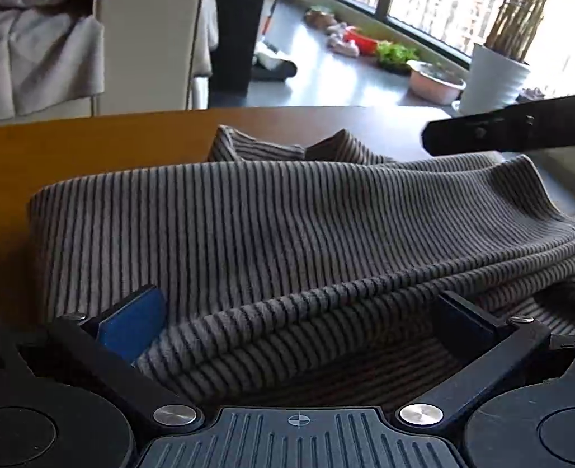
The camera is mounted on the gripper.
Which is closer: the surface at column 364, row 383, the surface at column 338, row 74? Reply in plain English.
The surface at column 364, row 383, by the look of it.

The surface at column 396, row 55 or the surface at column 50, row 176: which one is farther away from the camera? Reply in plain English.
The more distant is the surface at column 396, row 55.

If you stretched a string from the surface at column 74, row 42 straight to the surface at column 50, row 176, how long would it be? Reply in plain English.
~0.669 m

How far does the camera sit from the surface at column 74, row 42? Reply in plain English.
The camera is 0.706 m from the surface at column 74, row 42.

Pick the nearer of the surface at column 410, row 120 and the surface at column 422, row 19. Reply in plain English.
The closer one is the surface at column 410, row 120.

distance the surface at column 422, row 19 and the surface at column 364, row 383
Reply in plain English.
It comes to 2.903 m.

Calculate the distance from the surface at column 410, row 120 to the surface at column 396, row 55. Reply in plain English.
Around 2.214 m, point to point.

